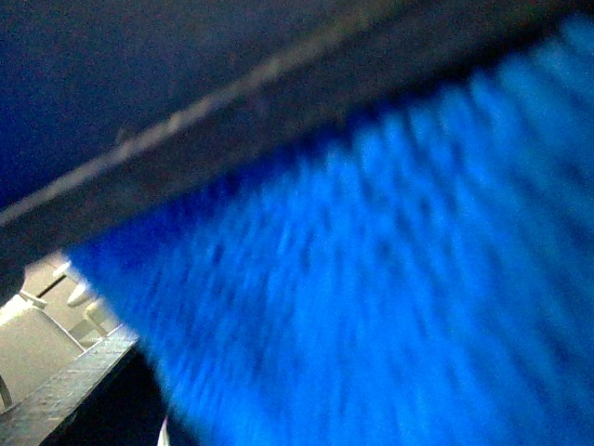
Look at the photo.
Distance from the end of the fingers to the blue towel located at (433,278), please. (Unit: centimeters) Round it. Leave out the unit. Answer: 6
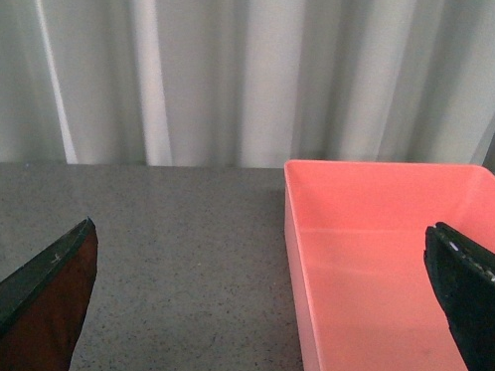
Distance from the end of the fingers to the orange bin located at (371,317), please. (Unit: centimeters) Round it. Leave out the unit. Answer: 36
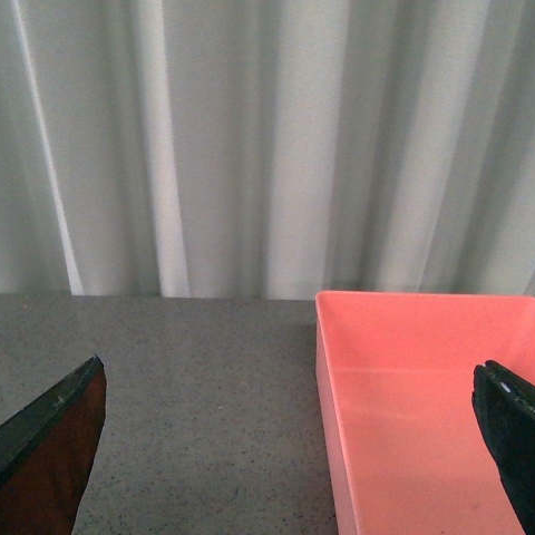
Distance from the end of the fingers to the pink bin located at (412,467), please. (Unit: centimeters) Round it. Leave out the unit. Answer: 36
